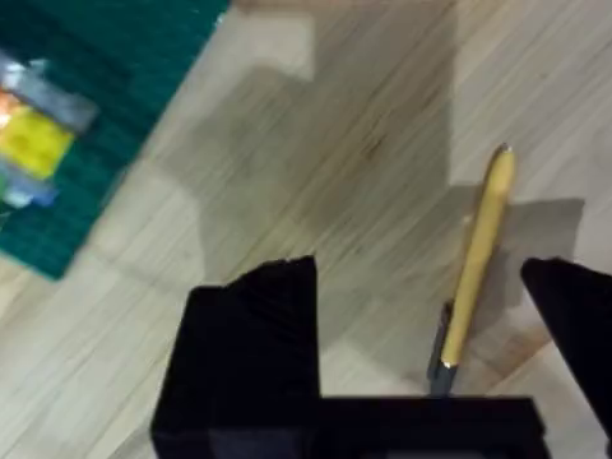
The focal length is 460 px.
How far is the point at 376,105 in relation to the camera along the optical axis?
20.0cm

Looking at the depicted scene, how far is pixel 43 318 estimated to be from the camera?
23.4 cm

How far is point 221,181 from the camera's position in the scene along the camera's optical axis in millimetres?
210

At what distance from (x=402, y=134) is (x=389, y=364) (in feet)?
0.406

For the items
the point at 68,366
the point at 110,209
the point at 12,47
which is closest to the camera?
the point at 12,47

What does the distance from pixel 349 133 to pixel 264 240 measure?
64 mm

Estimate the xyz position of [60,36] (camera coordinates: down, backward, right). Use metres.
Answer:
(-0.076, -0.184, -0.096)

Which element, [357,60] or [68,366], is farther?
[68,366]

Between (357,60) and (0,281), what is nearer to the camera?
(357,60)

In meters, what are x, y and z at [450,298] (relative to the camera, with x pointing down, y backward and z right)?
(0.035, -0.235, 0.074)

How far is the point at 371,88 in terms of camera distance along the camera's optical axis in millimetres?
197

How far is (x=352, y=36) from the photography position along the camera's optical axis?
0.190 meters

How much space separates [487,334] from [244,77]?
0.586 ft

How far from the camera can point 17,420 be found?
0.845 feet

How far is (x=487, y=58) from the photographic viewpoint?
194 mm

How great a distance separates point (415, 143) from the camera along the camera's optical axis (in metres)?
0.206

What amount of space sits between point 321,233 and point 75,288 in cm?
12.3

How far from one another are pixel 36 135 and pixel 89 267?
0.104m

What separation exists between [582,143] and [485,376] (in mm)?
133

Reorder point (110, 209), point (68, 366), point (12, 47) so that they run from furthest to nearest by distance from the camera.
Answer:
point (68, 366)
point (110, 209)
point (12, 47)

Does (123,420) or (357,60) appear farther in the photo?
(123,420)

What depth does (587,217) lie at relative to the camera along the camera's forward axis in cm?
22.1

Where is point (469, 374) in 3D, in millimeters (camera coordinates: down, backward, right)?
(80, -255, 91)
